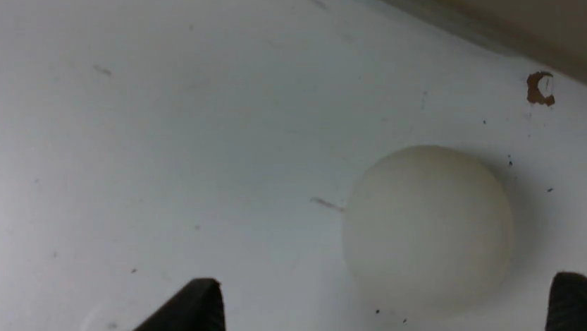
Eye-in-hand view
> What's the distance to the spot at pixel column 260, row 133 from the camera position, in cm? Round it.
around 17 cm
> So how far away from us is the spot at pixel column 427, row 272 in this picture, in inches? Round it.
around 7 in
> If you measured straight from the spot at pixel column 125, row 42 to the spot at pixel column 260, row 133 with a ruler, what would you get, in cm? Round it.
around 4 cm
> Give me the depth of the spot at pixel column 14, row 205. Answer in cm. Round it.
around 17 cm
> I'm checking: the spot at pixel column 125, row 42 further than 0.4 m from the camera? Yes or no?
no
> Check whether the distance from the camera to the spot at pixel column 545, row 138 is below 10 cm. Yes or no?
no
